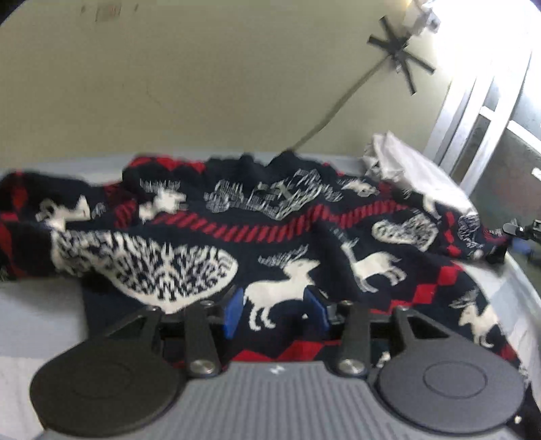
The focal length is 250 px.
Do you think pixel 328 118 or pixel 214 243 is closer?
pixel 214 243

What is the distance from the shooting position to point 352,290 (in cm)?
19.2

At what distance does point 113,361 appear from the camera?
0.179 feet

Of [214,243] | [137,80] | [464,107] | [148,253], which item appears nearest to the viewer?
[148,253]

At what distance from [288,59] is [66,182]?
0.353 m

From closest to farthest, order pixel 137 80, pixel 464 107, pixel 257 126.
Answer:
1. pixel 137 80
2. pixel 257 126
3. pixel 464 107

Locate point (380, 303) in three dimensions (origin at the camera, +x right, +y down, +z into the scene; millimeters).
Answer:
(83, 58, 191)

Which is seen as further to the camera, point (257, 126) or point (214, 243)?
point (257, 126)

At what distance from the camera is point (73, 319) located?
125 millimetres

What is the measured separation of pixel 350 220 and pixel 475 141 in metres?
0.563

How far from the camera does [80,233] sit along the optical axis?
131 millimetres

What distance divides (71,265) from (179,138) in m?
0.283

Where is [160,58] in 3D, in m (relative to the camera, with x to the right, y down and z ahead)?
(-0.162, -0.239, 0.258)

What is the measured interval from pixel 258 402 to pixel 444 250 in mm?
314

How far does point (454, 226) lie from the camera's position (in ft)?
1.085

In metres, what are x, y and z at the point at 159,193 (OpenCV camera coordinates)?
(-0.125, -0.041, 0.242)

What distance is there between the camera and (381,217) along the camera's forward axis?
11.25 inches

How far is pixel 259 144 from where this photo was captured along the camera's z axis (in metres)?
0.423

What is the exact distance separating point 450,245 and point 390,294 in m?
0.173

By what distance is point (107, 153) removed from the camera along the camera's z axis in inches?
12.16

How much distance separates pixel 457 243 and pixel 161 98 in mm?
490

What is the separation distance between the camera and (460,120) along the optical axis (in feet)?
1.716

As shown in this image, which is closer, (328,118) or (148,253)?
(148,253)
